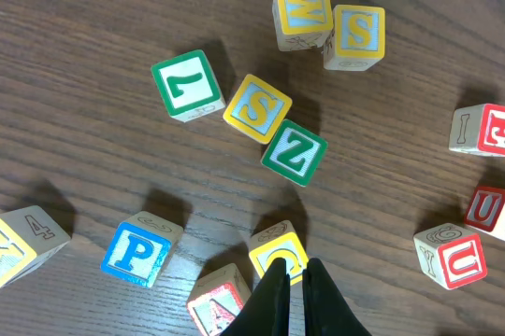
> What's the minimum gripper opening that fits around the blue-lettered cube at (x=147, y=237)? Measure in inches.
1.2 inches
